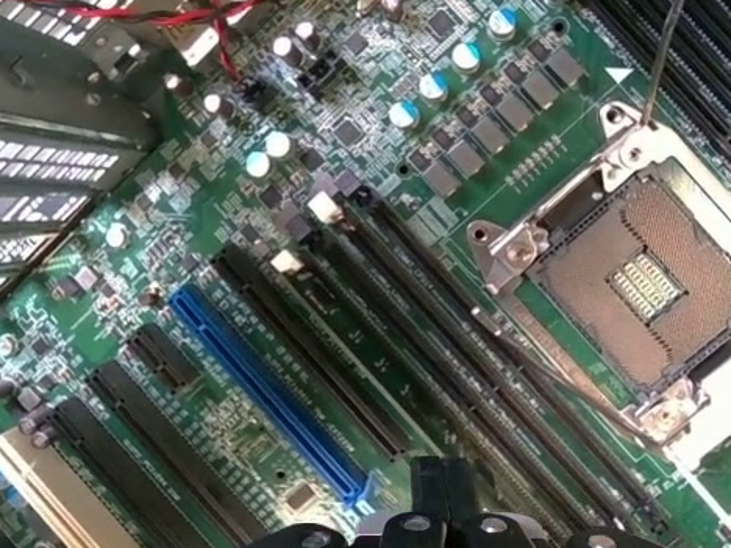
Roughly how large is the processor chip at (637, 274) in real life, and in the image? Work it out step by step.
True size ≈ 5.9 cm
Endpoints: (586, 215), (708, 355)
Size in the image = √((708 − 586)² + (355 − 215)²) = 186 px
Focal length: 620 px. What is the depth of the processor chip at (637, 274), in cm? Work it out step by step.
Distance = focal length × true size / size in the image = 620 × 5.9 / 186 = 19.7 cm
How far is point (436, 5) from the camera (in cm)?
19.8
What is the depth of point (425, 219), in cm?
20.3
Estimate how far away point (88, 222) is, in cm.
21.5
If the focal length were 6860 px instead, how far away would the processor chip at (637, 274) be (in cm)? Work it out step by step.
Distance = focal length × true size / size in the image = 6860 × 5.9 / 186 = 217.6 cm
